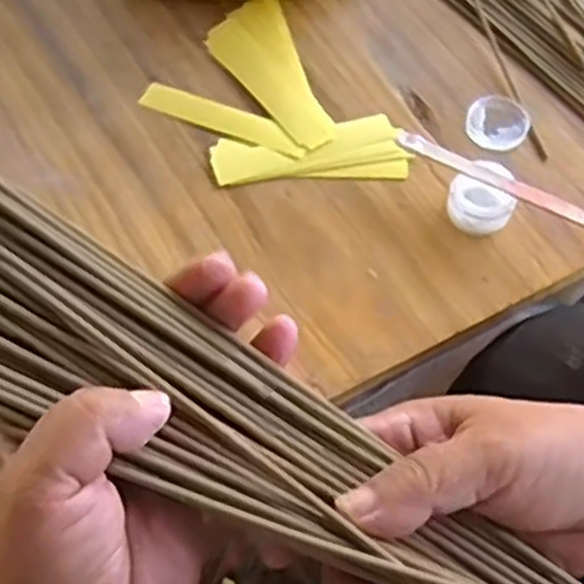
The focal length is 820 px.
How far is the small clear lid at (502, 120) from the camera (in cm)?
50.4
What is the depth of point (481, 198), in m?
0.448
